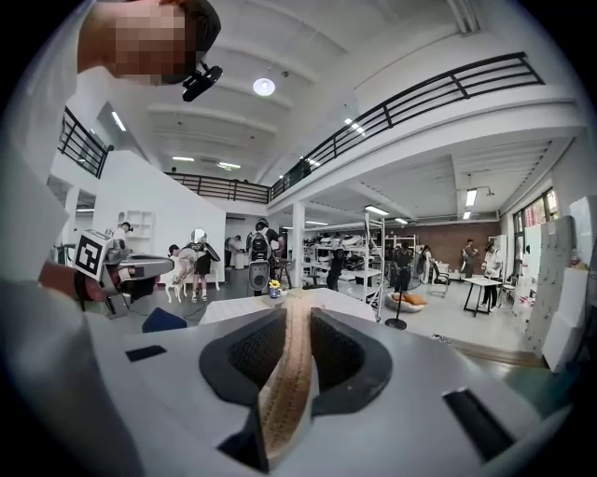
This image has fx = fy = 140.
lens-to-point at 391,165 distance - 166 cm
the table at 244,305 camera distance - 99 cm
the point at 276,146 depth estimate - 534 cm
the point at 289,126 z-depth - 442 cm
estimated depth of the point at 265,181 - 815 cm
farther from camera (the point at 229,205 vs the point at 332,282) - The point at 229,205
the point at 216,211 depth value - 348 cm
